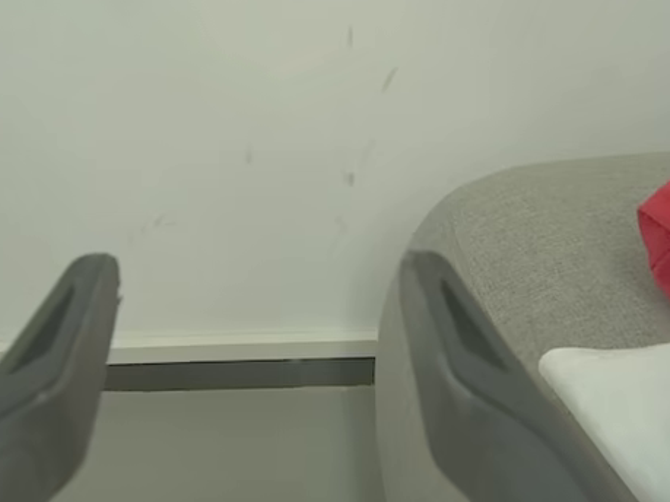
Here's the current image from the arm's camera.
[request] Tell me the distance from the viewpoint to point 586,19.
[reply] 58.5 cm
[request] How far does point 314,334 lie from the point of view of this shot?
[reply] 75.0 cm
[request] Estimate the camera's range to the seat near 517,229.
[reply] 42.6 cm
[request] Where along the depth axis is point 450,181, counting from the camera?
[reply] 65.9 cm
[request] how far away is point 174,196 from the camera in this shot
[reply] 65.6 cm
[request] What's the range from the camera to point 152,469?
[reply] 70.1 cm
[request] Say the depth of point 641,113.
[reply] 63.1 cm
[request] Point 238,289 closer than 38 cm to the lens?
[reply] no
